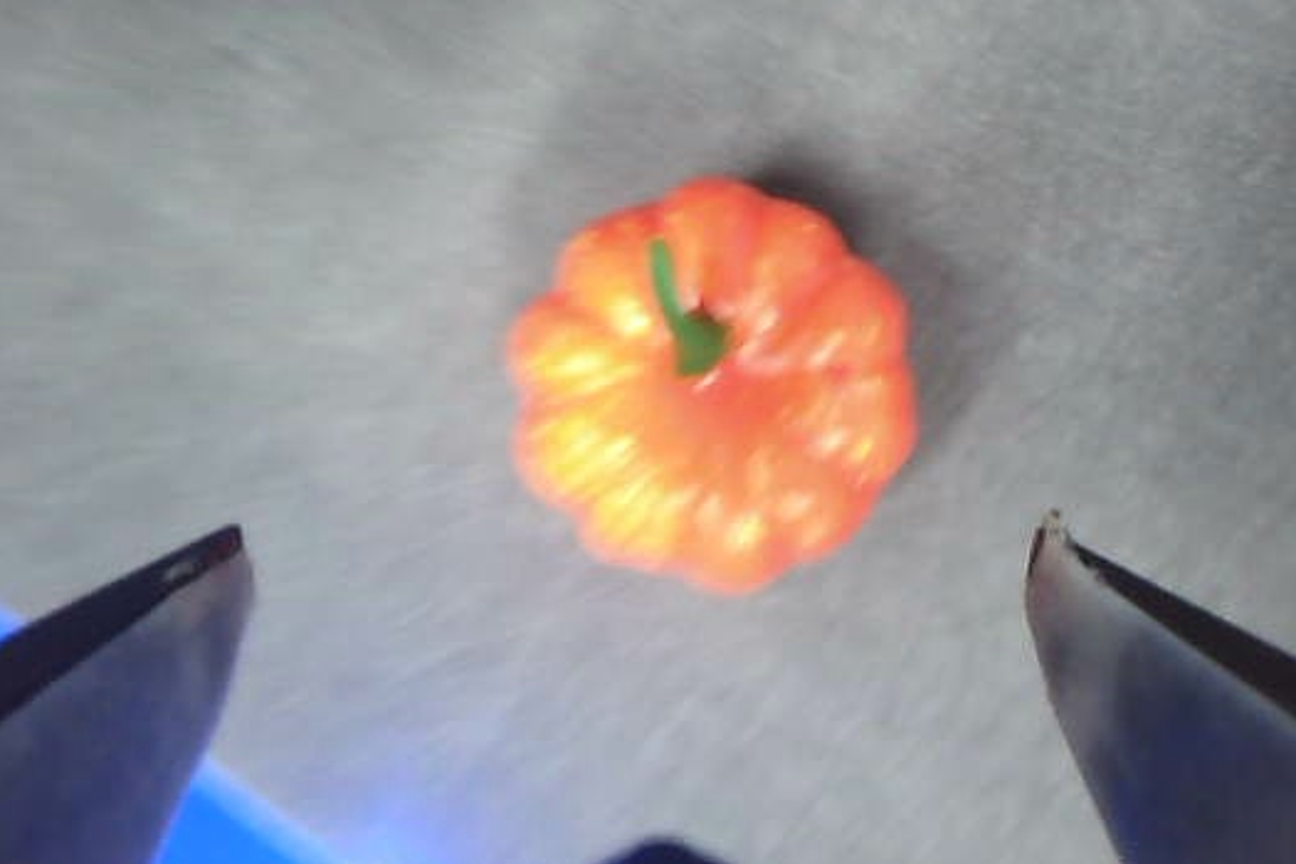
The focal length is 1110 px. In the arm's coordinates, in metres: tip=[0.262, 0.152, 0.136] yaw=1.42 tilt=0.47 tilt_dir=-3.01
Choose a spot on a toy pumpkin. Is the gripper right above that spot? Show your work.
Toy pumpkin: at (712, 383)
Where the gripper would land: (698, 511)
Error right in the picture ≈ 0.002 m
Error up in the picture ≈ 0.025 m
Picture right, in the arm's axes = (cos(yaw), sin(yaw)) = (cos(1.42), sin(1.42)) = (0.150, 0.989)
Picture up, in the arm's axes = (-sin(yaw), cos(yaw)) = (-0.989, 0.150)
Move = error right × picture right + error up × picture up = 0.002 × (0.150, 0.989) + 0.025 × (-0.989, 0.150) = (-0.024, 0.006) m
New position = tip + move = (0.262, 0.152) + (-0.024, 0.006) = (0.238, 0.158) m
Distance to move = √((-0.024)² + 0.006²) = 0.025 m
Lined up (within 0.02 m)? 0.025 ≥ 0.02, so no
